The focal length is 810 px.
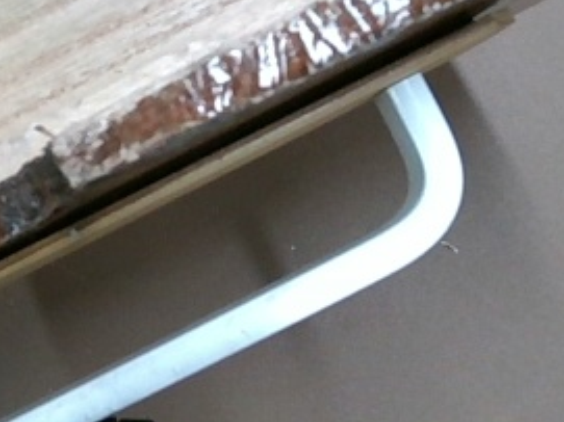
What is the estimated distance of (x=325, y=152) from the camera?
30.1 centimetres

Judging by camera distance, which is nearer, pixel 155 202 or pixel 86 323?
pixel 155 202

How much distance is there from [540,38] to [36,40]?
0.645ft

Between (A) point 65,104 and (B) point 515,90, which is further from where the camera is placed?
(B) point 515,90

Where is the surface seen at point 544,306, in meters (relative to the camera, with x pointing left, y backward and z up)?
(-0.091, -0.301, -0.033)

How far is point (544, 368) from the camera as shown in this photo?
299 millimetres

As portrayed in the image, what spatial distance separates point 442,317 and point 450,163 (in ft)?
0.393

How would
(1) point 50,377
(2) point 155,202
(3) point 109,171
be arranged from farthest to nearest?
(1) point 50,377, (2) point 155,202, (3) point 109,171

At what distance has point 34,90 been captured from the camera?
18.7 cm

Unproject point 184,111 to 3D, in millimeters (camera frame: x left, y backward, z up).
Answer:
(16, -130, 16)

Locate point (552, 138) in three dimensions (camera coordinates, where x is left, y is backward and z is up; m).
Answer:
(-0.096, -0.307, 0.027)

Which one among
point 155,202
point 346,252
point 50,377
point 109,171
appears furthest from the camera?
point 50,377

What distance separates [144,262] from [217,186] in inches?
1.54

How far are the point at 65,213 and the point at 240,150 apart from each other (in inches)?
1.49

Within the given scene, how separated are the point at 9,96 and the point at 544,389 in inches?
8.32

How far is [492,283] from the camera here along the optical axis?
11.85 inches

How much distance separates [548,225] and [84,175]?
0.215 m

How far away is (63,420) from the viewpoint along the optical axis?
0.544ft

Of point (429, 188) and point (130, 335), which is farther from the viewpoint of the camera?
point (130, 335)

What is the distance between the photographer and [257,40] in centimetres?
13.2

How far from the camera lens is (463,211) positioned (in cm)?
30.2

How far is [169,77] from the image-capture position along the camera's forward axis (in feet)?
0.427

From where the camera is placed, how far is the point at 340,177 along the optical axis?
301 mm
